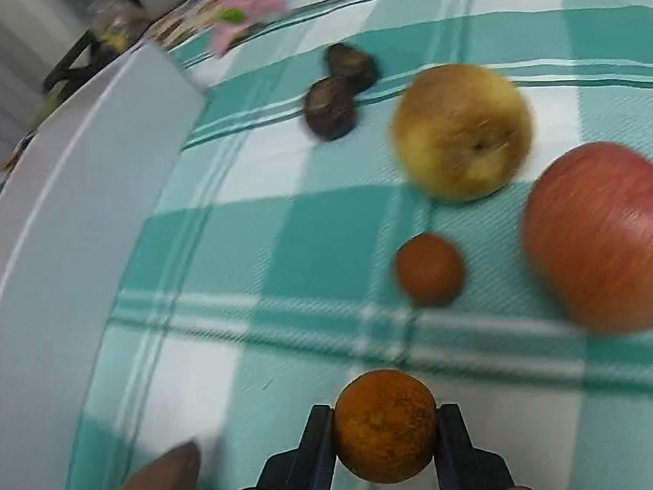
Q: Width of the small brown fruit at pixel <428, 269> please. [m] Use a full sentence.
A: A gripper closing on the small brown fruit at pixel <428, 269> needs an opening of about 0.029 meters.
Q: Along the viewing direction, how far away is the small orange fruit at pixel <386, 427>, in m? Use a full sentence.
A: The small orange fruit at pixel <386, 427> lies at roughly 0.113 meters from the camera.
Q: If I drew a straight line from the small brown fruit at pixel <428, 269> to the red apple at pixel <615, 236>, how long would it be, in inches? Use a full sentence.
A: The actual distance between the small brown fruit at pixel <428, 269> and the red apple at pixel <615, 236> is close to 3.1 inches.
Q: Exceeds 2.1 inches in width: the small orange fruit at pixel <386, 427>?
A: No
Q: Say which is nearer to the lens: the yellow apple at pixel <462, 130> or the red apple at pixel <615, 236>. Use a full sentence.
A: Of the two, the yellow apple at pixel <462, 130> and the red apple at pixel <615, 236>, the one nearest the camera is the red apple.
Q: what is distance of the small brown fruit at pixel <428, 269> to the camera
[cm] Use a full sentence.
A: The distance between the lens and the small brown fruit at pixel <428, 269> is 17.2 centimeters.
